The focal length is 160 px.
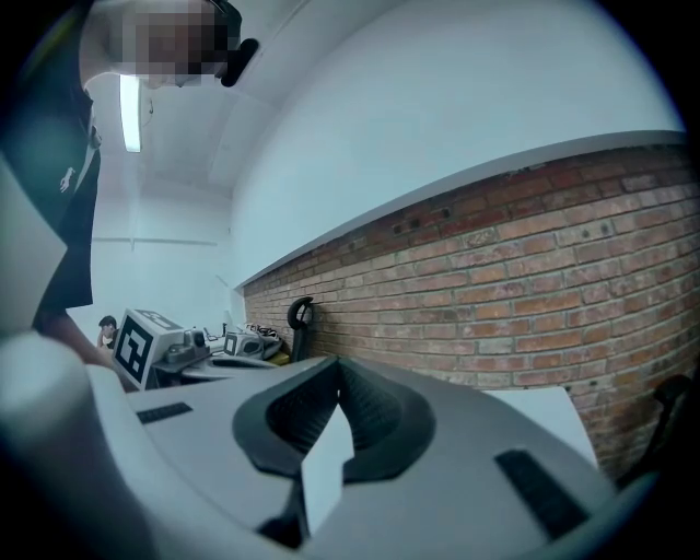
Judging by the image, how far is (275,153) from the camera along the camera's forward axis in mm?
1091

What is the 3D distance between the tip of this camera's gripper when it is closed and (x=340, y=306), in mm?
705

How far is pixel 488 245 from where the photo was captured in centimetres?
39.8

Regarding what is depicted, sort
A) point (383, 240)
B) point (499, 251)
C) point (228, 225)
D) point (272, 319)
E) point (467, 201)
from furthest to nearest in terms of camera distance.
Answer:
point (228, 225)
point (272, 319)
point (383, 240)
point (467, 201)
point (499, 251)

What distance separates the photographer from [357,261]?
28.99 inches

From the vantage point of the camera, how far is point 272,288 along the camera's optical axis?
53.03 inches

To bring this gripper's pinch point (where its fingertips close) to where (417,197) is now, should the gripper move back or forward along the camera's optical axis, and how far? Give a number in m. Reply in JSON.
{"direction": "forward", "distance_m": 0.359}

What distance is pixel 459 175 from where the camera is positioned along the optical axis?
35.1 cm

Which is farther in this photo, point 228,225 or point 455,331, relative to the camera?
point 228,225

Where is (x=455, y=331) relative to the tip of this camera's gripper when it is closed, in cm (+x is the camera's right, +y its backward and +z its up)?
(36.5, -36.1, -11.8)

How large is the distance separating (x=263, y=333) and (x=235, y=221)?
1583mm

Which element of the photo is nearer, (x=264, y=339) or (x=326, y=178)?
(x=326, y=178)

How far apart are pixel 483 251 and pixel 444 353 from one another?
35.7cm

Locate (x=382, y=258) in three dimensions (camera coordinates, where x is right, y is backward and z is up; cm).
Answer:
(14.8, -65.0, 8.3)

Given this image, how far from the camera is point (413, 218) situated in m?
0.56

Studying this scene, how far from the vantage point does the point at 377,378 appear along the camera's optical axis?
0.08m

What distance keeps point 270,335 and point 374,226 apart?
105.2cm

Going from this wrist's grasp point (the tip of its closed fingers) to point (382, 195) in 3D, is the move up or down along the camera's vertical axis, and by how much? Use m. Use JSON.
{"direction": "up", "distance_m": 0.325}

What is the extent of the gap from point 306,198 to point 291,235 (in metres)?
0.22

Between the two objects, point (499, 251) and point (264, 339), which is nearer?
point (499, 251)

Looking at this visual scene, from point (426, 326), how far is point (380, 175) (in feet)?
1.78

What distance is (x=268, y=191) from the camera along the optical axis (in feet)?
3.66

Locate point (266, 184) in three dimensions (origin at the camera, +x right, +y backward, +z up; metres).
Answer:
(-0.640, -1.159, 0.770)

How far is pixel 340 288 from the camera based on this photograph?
805mm

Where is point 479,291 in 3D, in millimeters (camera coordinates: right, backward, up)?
(406, -420, -37)

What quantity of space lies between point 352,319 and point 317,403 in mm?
685

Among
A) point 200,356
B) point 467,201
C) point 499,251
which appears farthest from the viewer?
point 467,201
